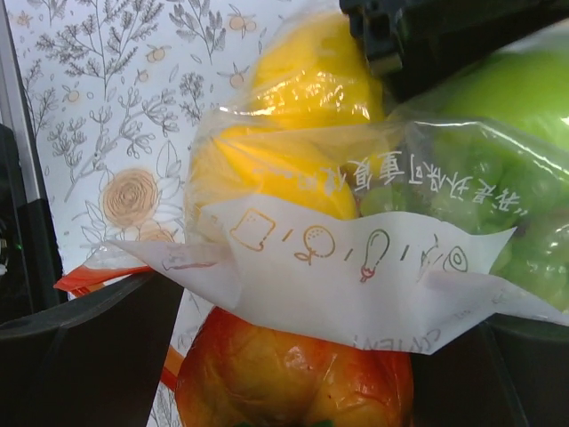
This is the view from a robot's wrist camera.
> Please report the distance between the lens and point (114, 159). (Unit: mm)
232 millimetres
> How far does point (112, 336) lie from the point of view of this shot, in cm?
8.7 centimetres
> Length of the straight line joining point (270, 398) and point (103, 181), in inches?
7.6 inches
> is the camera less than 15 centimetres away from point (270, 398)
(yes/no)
yes
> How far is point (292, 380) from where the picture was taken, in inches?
3.6 inches
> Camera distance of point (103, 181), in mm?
229 millimetres
